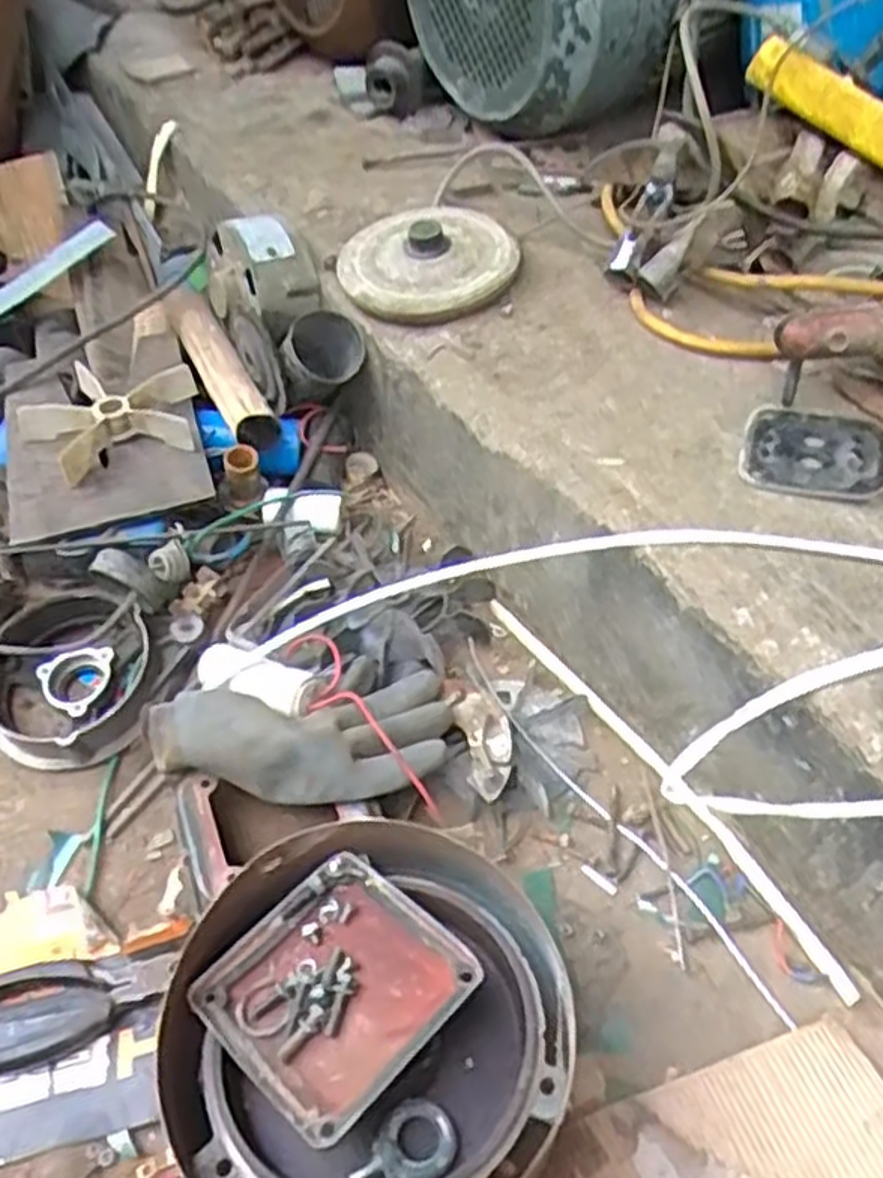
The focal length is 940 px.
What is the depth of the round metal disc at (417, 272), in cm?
75.0
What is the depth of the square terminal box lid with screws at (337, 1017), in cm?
46.6
